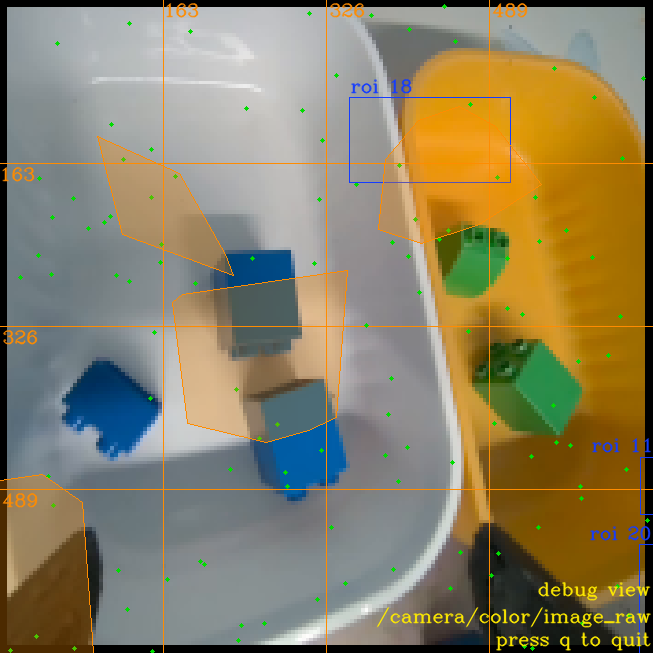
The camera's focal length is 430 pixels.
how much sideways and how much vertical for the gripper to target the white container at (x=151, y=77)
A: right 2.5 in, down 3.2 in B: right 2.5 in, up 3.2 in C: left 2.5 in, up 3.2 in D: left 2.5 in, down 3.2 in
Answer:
C
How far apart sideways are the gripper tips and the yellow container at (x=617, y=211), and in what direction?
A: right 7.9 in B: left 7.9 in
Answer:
A
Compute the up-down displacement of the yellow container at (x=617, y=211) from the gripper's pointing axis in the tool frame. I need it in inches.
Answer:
Up 0.5 in
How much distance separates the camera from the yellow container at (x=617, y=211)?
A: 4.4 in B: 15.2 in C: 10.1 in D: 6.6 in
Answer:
C
